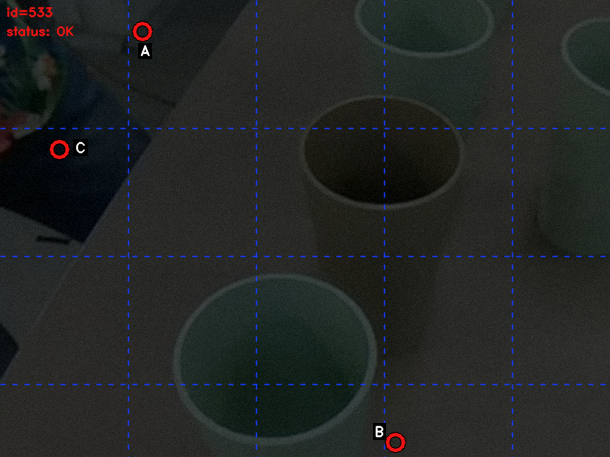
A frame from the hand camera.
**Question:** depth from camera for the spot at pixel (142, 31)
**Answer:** 2407 mm

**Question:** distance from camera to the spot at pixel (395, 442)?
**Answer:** 478 mm

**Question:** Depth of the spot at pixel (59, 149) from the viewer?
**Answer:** 894 mm

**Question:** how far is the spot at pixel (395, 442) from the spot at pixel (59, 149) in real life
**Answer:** 586 mm

